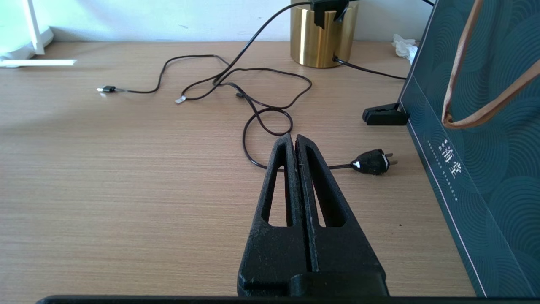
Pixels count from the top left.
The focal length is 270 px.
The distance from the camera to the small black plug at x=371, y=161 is 12.7 inches.
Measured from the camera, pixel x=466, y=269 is 10.2 inches away.
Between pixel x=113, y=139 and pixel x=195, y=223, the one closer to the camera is pixel x=195, y=223.
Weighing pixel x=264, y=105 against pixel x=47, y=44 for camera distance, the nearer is pixel x=264, y=105.
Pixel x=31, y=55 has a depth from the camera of 21.2 inches.
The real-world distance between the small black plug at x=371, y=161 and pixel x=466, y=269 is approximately 5.4 inches.
